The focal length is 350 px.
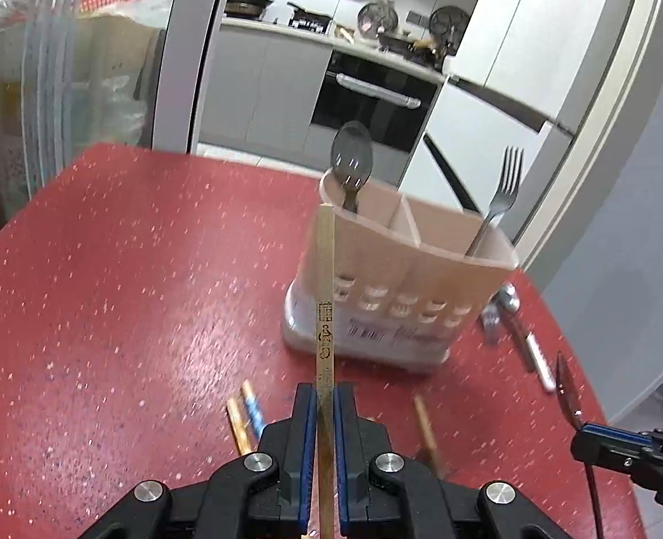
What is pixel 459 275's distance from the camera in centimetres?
23.4

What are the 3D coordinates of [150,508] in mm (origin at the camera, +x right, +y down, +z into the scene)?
(-39, 51, 56)

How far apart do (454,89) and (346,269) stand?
1.20 m

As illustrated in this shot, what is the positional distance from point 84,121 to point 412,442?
788 millimetres

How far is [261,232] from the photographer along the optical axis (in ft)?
1.35

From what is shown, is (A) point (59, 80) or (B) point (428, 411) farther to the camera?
(A) point (59, 80)

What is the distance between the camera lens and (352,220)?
21.2 centimetres

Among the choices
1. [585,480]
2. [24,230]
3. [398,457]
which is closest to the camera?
[398,457]

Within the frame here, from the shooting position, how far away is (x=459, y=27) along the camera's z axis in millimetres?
1788

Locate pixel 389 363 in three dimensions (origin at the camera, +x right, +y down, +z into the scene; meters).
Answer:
(0.052, 0.084, 0.307)

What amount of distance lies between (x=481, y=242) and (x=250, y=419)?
232mm

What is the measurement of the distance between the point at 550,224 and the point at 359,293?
0.45 m

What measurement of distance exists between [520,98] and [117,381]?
2.919 ft

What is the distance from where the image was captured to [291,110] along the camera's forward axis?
5.906 feet

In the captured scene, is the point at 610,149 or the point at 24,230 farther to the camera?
the point at 610,149

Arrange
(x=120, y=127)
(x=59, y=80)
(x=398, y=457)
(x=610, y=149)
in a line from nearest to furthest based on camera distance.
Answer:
1. (x=398, y=457)
2. (x=610, y=149)
3. (x=59, y=80)
4. (x=120, y=127)

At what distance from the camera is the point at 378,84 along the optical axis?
168.8 centimetres

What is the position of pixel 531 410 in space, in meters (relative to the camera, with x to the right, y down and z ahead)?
(0.210, 0.142, 0.307)

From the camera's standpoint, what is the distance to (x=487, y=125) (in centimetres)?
82.5

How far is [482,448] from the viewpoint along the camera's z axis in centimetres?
25.8

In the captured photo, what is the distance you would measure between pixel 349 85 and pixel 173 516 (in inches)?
75.25

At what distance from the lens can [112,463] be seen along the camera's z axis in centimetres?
16.8

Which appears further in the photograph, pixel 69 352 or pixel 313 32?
pixel 313 32
